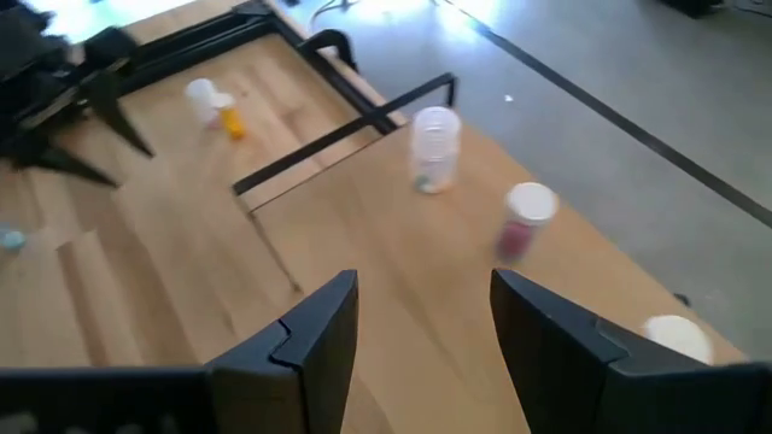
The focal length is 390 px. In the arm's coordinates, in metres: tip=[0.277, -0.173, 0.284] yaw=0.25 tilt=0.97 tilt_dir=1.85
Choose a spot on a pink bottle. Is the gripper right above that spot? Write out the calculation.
Pink bottle: pixel (525, 218)
Going straight down, the gripper lands at: (419, 390)
Gap right in the image ≈ 0.062 m
Gap up in the image ≈ 0.080 m
Image right, in the arm's axes = (cos(yaw), sin(yaw)) = (cos(0.25), sin(0.25)) = (0.969, 0.247)
Image up, in the arm's axes = (-sin(yaw), cos(yaw)) = (-0.247, 0.969)
Move = gap right · image right + gap up · image up = 0.062 · (0.969, 0.247) + 0.080 · (-0.247, 0.969) = (0.040, 0.093) m
New position = tip + move = (0.277, -0.173) + (0.040, 0.093) = (0.317, -0.080) m
Distance to move = √(0.040² + 0.093²) = 0.101 m
Lined up (within 0.02 m)? 0.101 ≥ 0.02, so no
